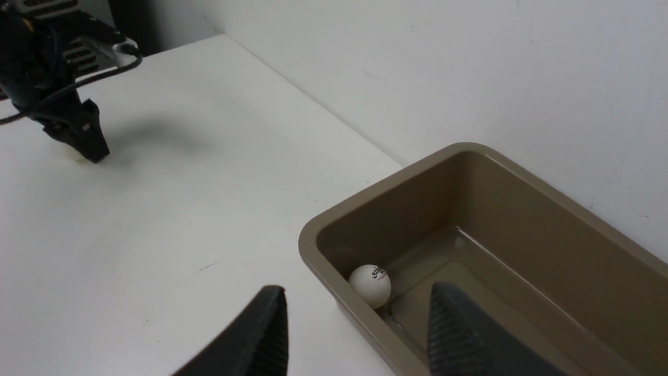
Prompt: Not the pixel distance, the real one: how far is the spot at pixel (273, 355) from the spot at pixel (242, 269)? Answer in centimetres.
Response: Best guess: 37.7 centimetres.

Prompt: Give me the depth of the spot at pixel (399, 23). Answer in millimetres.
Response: It's 497 millimetres away.

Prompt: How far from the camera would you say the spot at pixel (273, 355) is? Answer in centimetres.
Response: That's 9.7 centimetres.

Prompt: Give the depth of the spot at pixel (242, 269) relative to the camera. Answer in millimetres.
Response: Looks like 462 millimetres.

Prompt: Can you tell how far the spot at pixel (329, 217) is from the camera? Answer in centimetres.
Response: Close to 39.9 centimetres.

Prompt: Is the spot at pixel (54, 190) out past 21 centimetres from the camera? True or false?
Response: true

